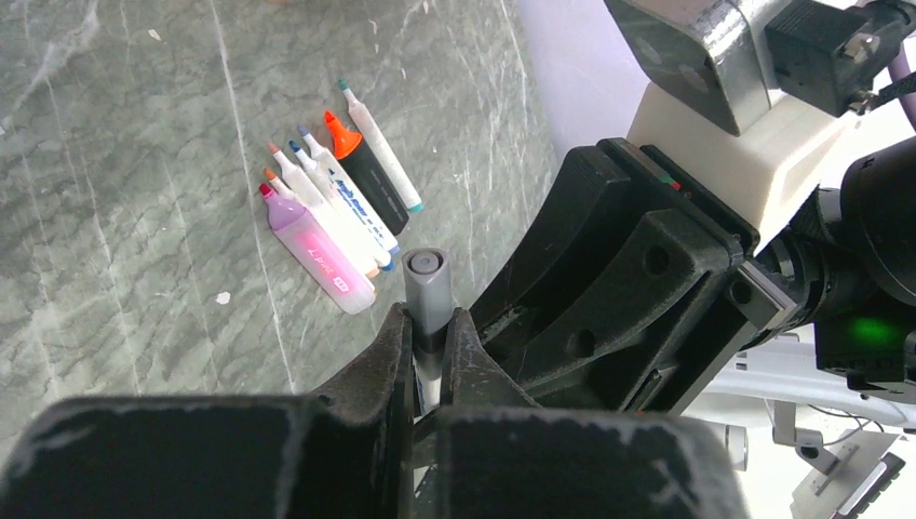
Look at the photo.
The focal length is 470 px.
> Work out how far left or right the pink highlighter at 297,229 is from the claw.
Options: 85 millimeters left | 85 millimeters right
85 millimeters left
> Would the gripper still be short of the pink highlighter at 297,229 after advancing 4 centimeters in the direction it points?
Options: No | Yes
Yes
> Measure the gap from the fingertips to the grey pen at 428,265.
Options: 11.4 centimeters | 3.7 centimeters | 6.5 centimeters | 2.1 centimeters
3.7 centimeters
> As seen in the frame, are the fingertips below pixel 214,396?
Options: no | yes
no
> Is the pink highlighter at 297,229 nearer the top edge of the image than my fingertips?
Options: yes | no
yes
